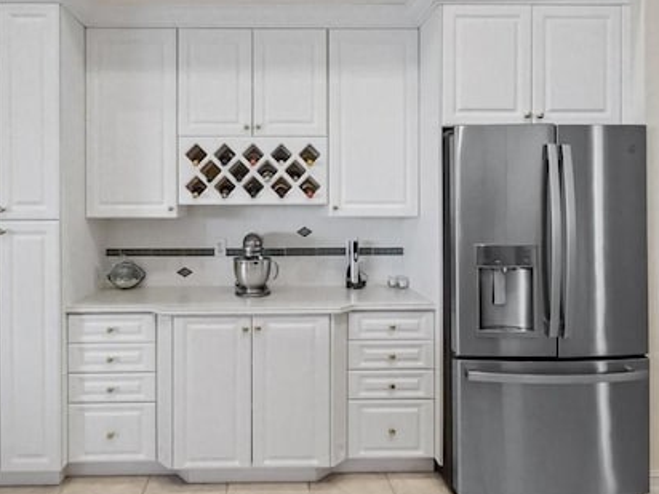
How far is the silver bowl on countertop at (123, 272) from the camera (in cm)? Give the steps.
Endpoints: (106, 274), (146, 274)
Actual size ≈ 23.2 cm
Size in the image = 146 - 106 = 40 px
Focal length ≈ 610 px
Depth = focal length · actual size / size in the image = 610 · 23.2 / 40 = 353.8 cm
